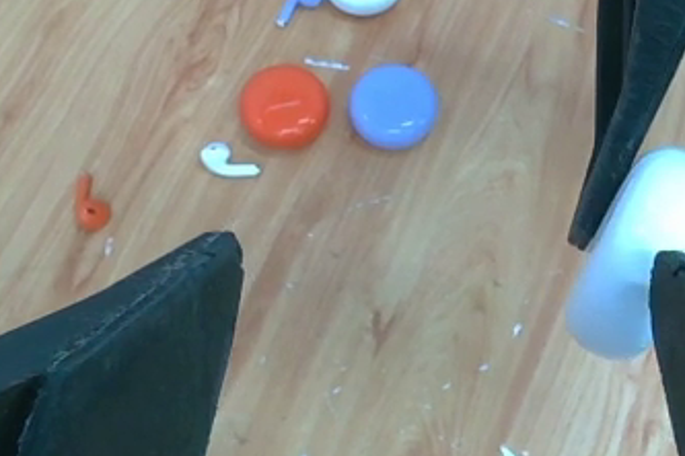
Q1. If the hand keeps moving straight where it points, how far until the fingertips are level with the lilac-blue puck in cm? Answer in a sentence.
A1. For the fingertips to be even with the lilac-blue puck, the arm must advance 22.8cm.

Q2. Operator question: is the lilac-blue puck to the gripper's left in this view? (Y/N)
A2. Y.

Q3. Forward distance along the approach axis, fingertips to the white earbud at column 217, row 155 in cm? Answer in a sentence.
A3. The remaining forward travel before the fingers are even with the white earbud at column 217, row 155 is 19.8cm.

